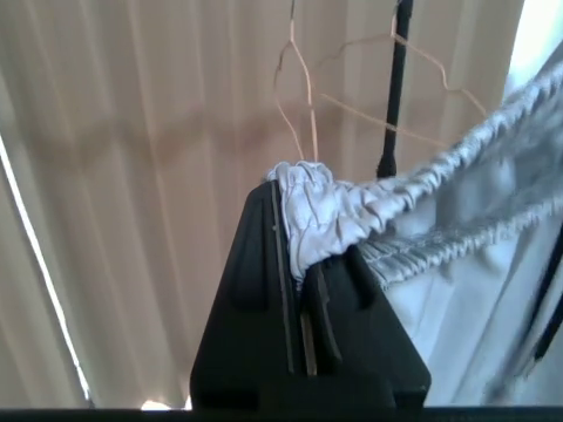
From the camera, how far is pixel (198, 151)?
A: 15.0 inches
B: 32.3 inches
B
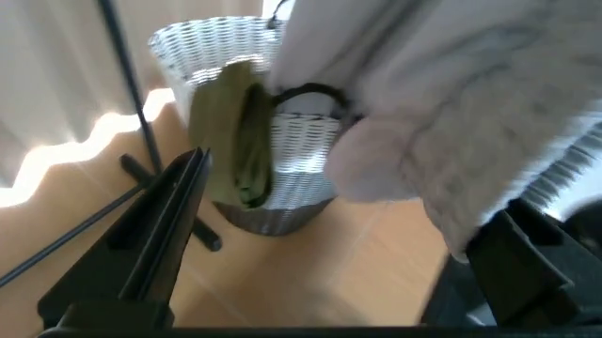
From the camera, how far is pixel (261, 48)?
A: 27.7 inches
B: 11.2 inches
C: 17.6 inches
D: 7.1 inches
A
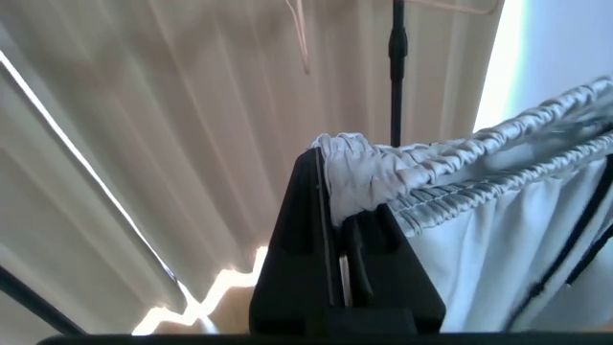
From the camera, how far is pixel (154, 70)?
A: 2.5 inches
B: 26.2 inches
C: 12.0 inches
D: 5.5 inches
B
